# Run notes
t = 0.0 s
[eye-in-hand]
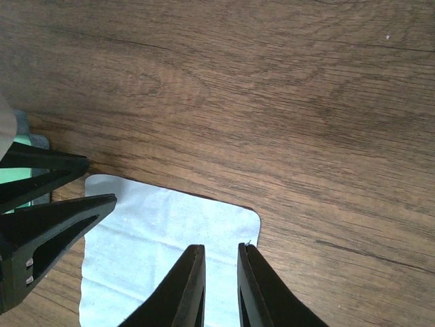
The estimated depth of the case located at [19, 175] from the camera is 19.4 centimeters.
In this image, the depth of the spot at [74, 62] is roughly 19.8 centimeters.
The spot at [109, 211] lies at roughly 18.6 centimeters from the camera.
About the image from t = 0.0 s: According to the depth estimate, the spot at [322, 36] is 14.6 centimeters from the camera.
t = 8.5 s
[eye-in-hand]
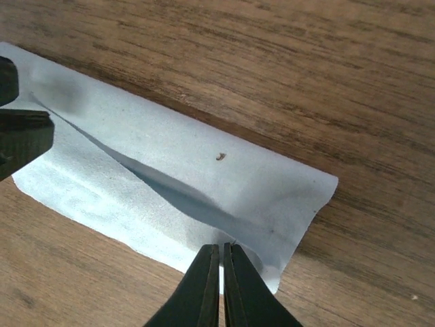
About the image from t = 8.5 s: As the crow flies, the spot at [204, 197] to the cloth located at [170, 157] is 2.0 centimeters.
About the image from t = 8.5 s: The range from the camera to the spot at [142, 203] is 10.7 centimeters.
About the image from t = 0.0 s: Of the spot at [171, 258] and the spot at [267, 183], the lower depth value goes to the spot at [267, 183].
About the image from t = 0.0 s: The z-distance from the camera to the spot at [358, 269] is 15.3 centimeters.
